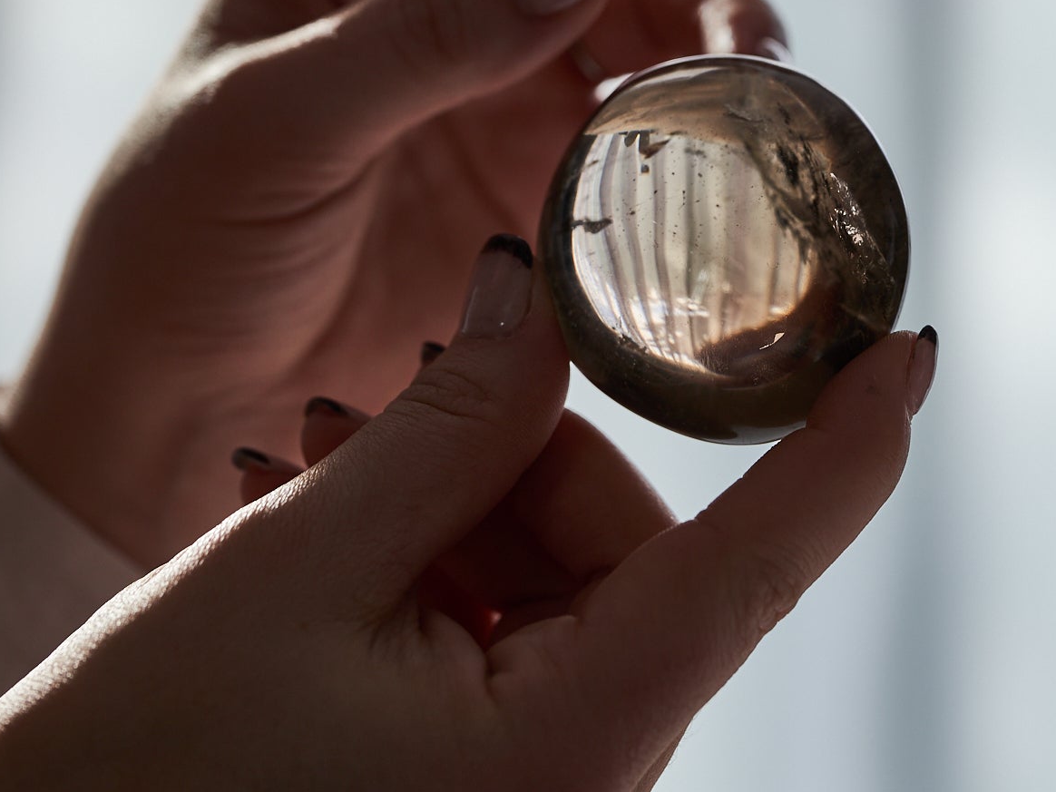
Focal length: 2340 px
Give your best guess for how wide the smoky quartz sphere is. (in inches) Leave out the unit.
2.2
